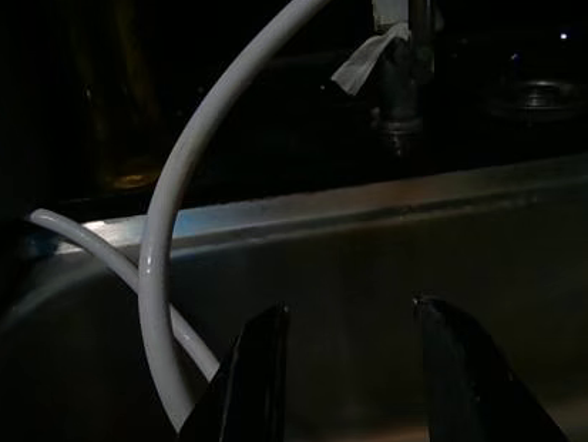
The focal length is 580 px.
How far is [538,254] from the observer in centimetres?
37.2

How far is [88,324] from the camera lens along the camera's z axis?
333 millimetres

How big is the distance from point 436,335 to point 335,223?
26.4 cm

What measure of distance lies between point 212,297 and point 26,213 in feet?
0.401

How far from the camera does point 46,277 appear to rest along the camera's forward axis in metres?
0.336

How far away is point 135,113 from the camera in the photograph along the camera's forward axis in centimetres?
36.2

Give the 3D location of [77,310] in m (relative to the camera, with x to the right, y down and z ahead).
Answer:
(-0.124, 0.051, 0.331)

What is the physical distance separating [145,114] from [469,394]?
0.323 m

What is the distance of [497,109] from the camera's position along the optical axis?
39.9 cm

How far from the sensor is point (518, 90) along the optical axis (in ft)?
1.339

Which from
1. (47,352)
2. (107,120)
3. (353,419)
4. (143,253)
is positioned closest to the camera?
(143,253)

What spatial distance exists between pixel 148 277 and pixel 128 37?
186 mm

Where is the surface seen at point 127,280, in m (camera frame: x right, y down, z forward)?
(-0.097, 0.034, 0.336)

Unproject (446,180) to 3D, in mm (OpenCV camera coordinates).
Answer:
(98, -26, 367)

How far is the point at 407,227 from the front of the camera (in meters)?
0.361

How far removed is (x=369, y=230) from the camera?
0.360 metres

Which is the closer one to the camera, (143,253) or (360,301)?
(143,253)

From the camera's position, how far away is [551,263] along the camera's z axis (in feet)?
1.229

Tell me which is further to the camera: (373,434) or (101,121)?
(373,434)

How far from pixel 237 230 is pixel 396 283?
0.357 feet

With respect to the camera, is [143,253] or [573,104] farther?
[573,104]

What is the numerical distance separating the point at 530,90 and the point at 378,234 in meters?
0.160

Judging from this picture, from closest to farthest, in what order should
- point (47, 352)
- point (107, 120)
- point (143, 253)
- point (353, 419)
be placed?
point (143, 253) < point (47, 352) < point (107, 120) < point (353, 419)
